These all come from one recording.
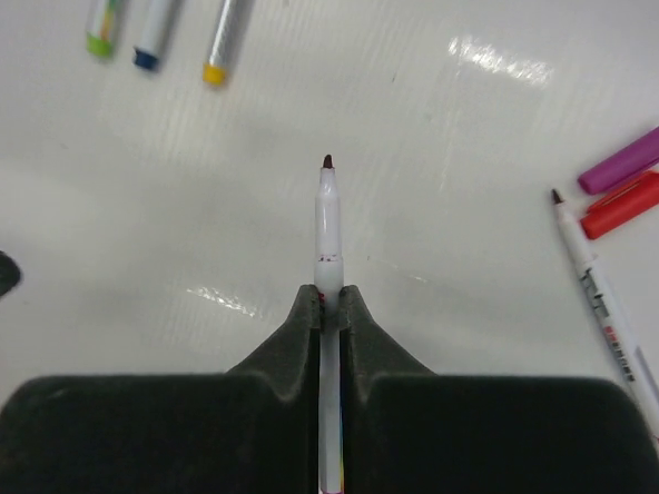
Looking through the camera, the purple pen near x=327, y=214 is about 13.5 centimetres away.
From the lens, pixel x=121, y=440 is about 3.2 centimetres away.
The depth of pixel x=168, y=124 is 21.1 centimetres.
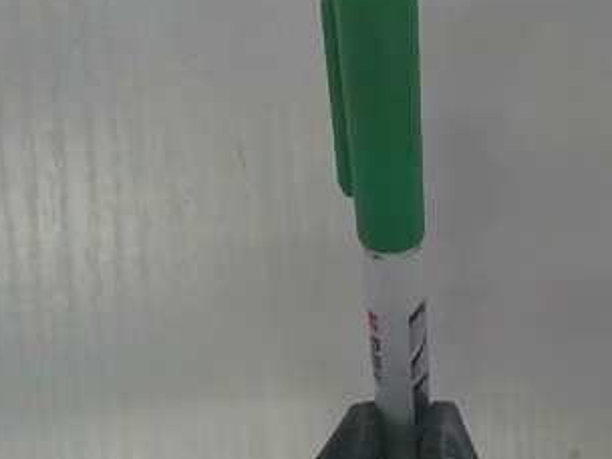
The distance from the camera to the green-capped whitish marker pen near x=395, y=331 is 12.8 centimetres.
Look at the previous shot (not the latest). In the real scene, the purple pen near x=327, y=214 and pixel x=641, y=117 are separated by 15.5 centimetres, point to point.
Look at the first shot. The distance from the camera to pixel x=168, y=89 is 20.9 centimetres.
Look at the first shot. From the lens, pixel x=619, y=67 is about 18.6 centimetres away.
